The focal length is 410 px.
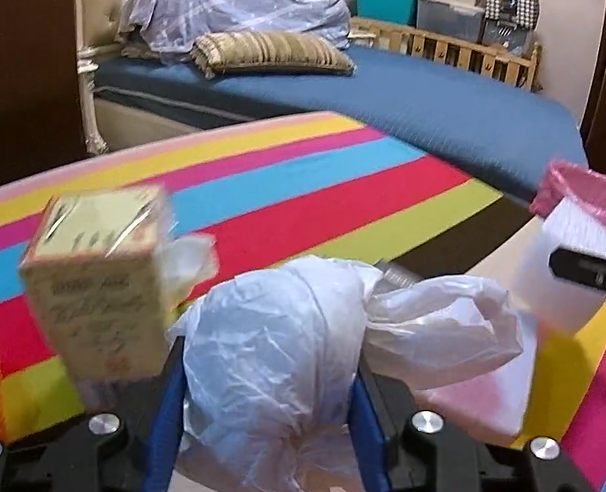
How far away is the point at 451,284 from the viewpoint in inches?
4.68

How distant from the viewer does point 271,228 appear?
0.32 m

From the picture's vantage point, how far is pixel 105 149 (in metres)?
1.54

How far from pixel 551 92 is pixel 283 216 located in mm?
4093

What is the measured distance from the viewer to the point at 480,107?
4.351ft

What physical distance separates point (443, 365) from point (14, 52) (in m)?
0.69

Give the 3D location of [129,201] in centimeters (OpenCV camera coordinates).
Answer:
(-6.7, -1.7, 14.7)

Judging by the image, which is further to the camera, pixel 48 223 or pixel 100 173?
pixel 100 173

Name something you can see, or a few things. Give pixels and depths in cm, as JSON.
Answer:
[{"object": "yellow carton", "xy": [101, 289], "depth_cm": 12.2}]

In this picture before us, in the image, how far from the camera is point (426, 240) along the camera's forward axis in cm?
33.0

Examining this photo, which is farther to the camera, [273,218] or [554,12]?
[554,12]

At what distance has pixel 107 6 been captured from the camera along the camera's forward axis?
1461mm

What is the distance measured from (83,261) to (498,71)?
11.255 ft

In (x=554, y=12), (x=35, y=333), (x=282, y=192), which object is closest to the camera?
(x=35, y=333)

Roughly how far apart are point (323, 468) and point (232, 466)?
27 millimetres

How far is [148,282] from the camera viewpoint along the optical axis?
12.9cm

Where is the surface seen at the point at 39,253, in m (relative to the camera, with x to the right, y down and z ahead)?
(-0.087, 0.003, 0.115)

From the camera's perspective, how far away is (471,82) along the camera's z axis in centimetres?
175.4
